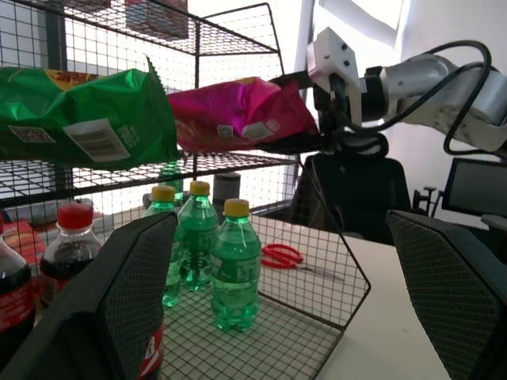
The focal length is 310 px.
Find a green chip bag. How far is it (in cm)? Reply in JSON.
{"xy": [76, 119], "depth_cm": 15.0}
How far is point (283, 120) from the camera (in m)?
0.277
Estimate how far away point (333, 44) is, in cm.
27.4
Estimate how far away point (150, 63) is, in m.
0.152
